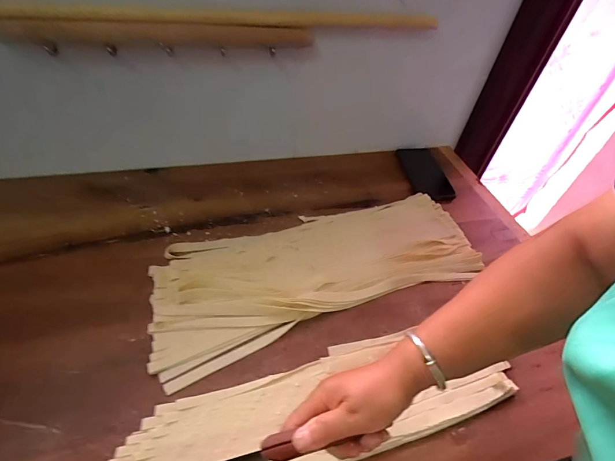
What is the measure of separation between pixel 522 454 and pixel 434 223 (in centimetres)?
35.1

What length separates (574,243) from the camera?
0.284 meters

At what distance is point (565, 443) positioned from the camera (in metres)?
0.379

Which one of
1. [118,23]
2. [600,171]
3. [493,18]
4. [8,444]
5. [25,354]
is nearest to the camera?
[8,444]

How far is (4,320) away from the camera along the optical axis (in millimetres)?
426

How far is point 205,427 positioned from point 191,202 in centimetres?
37.2

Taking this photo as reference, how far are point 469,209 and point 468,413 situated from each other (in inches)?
15.32

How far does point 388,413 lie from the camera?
287mm

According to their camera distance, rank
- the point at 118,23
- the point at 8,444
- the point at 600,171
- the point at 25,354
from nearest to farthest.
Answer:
1. the point at 8,444
2. the point at 25,354
3. the point at 118,23
4. the point at 600,171

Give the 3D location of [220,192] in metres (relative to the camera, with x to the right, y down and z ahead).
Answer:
(-0.163, -0.071, 0.639)

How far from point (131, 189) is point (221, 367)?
1.253ft

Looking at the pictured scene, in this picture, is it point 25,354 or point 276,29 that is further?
point 276,29

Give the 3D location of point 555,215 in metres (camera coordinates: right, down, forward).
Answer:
(1.177, -0.073, 1.616)

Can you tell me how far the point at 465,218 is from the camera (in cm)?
64.4

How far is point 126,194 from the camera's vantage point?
0.610 m

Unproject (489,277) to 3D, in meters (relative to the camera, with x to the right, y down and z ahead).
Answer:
(0.174, 0.045, 0.326)

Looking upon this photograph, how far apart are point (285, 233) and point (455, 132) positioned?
19.10 inches

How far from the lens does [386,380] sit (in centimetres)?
29.3

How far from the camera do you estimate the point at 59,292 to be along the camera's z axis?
46.5cm

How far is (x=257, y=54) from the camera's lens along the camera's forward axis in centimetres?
53.9

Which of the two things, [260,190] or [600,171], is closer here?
[260,190]

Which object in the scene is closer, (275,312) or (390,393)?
(390,393)

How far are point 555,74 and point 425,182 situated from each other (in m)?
0.741
